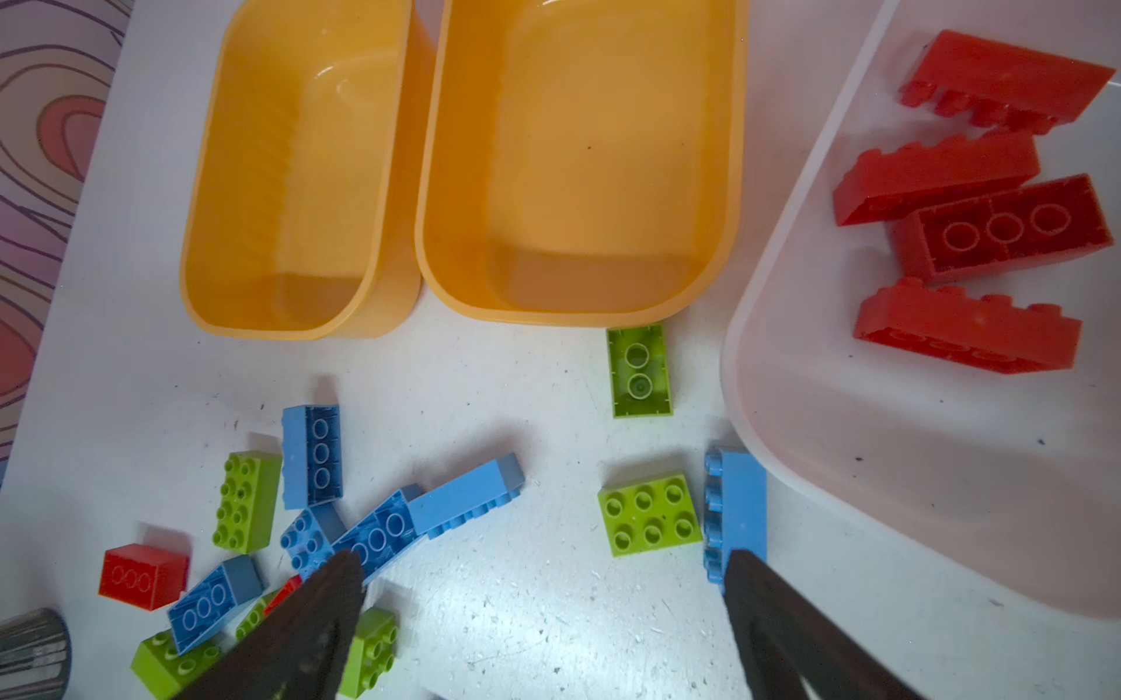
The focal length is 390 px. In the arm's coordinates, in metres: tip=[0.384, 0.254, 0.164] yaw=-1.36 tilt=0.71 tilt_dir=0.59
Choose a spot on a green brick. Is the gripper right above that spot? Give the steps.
Green brick: at (648, 508)
Where the gripper would land: (606, 489)
Gap right in the image: about 0.022 m
Gap up in the image: about -0.008 m
Image right, in the arm's axes = (cos(yaw), sin(yaw)) = (cos(-1.36), sin(-1.36)) = (0.209, -0.978)
Image up, in the arm's axes = (-sin(yaw), cos(yaw)) = (0.978, 0.209)
Move = gap right * image right + gap up * image up = 0.022 * (0.209, -0.978) + (-0.008) * (0.978, 0.209) = (-0.003, -0.023) m
Goal = tip + move = (0.384, 0.254) + (-0.003, -0.023) = (0.381, 0.231) m
Distance to move = sqrt((-0.003)^2 + (-0.023)^2) = 0.023 m
Lined up (within 0.02 m)? 0.023 >= 0.02, so no
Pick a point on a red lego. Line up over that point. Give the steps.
Red lego: at (975, 74)
Where the gripper would land: (606, 489)
Gap right in the image: about 0.178 m
Gap up in the image: about 0.180 m
Image right, in the arm's axes = (cos(yaw), sin(yaw)) = (cos(-1.36), sin(-1.36)) = (0.209, -0.978)
Image up, in the arm's axes = (-sin(yaw), cos(yaw)) = (0.978, 0.209)
Move = gap right * image right + gap up * image up = 0.178 * (0.209, -0.978) + 0.180 * (0.978, 0.209) = (0.213, -0.136) m
Goal = tip + move = (0.384, 0.254) + (0.213, -0.136) = (0.597, 0.118) m
Distance to move = sqrt(0.213^2 + (-0.136)^2) = 0.253 m
Lined up already (within 0.02 m)? 0.253 >= 0.02, so no
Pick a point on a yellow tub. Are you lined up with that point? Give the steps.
Yellow tub: at (578, 217)
Where the gripper would land: (606, 489)
Gap right in the image: about -0.013 m
Gap up in the image: about 0.158 m
Image right, in the arm's axes = (cos(yaw), sin(yaw)) = (cos(-1.36), sin(-1.36)) = (0.209, -0.978)
Image up, in the arm's axes = (-sin(yaw), cos(yaw)) = (0.978, 0.209)
Move = gap right * image right + gap up * image up = -0.013 * (0.209, -0.978) + 0.158 * (0.978, 0.209) = (0.152, 0.046) m
Goal = tip + move = (0.384, 0.254) + (0.152, 0.046) = (0.536, 0.300) m
Distance to move = sqrt(0.152^2 + 0.046^2) = 0.159 m
Lined up (within 0.02 m)? 0.159 >= 0.02, so no
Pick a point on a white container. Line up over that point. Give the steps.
White container: at (975, 458)
Where the gripper would land: (606, 489)
Gap right in the image: about 0.173 m
Gap up in the image: about 0.017 m
Image right, in the arm's axes = (cos(yaw), sin(yaw)) = (cos(-1.36), sin(-1.36)) = (0.209, -0.978)
Image up, in the arm's axes = (-sin(yaw), cos(yaw)) = (0.978, 0.209)
Move = gap right * image right + gap up * image up = 0.173 * (0.209, -0.978) + 0.017 * (0.978, 0.209) = (0.053, -0.166) m
Goal = tip + move = (0.384, 0.254) + (0.053, -0.166) = (0.437, 0.088) m
Distance to move = sqrt(0.053^2 + (-0.166)^2) = 0.174 m
Lined up already (within 0.02 m)? 0.174 >= 0.02, so no
